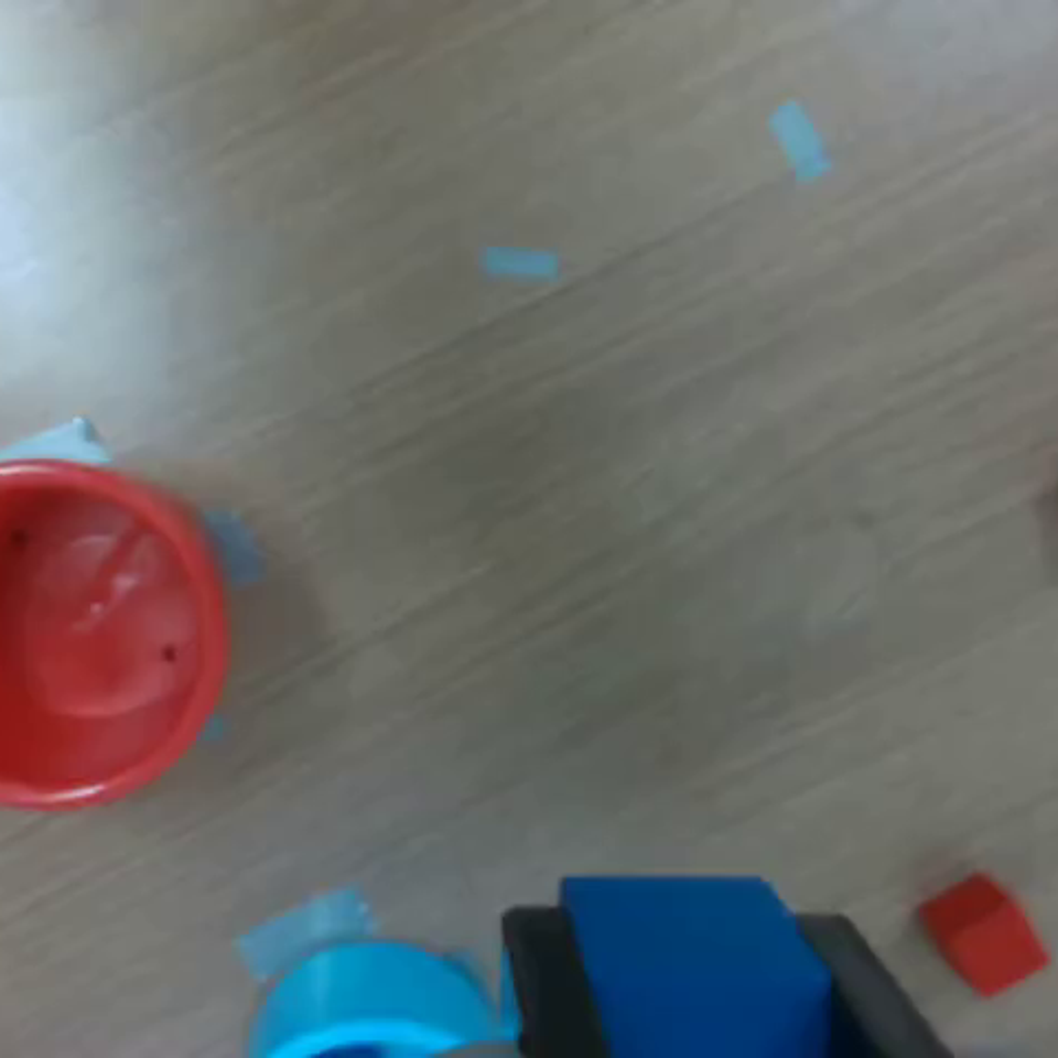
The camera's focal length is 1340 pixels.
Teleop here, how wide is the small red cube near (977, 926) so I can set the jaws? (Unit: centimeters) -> 2.7 cm
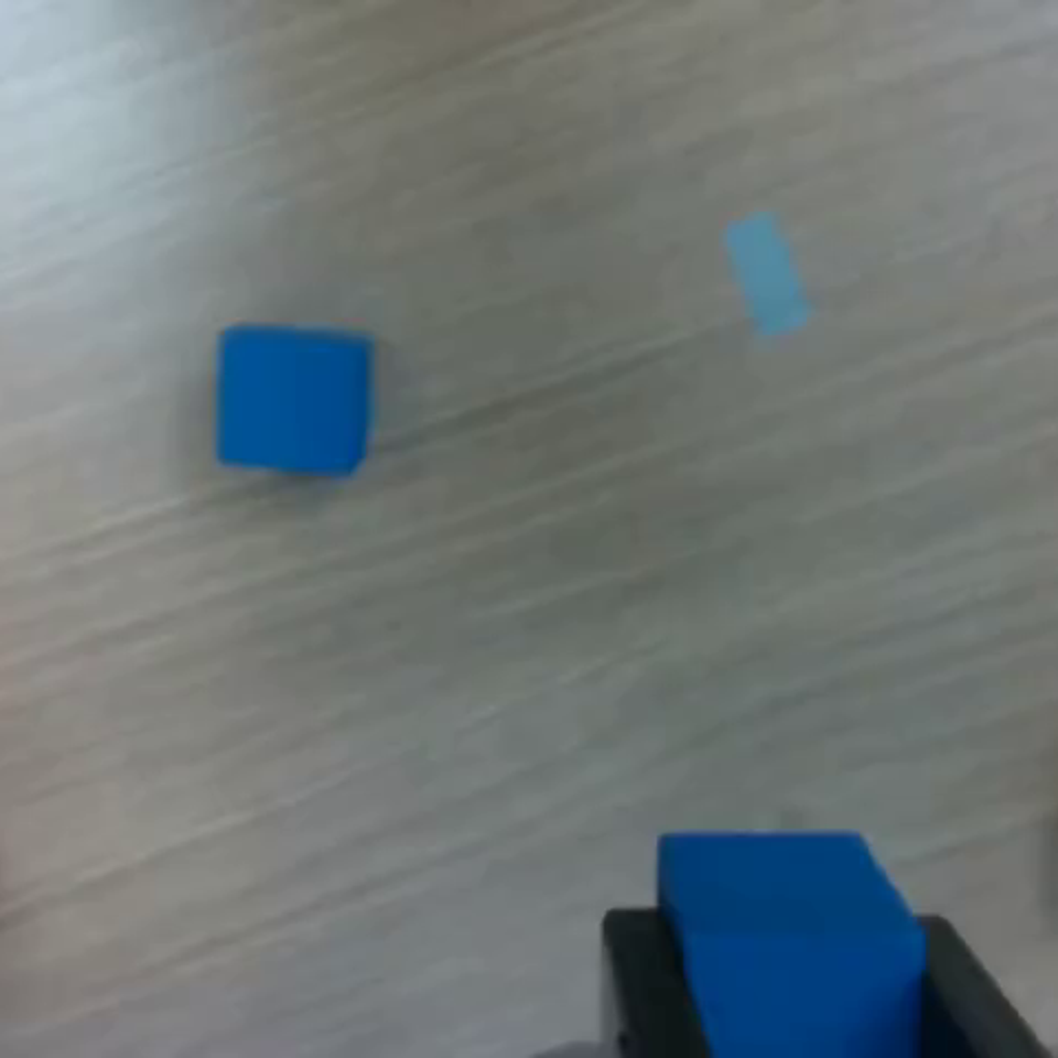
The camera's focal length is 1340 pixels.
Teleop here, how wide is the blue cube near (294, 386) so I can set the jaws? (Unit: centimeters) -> 2.8 cm
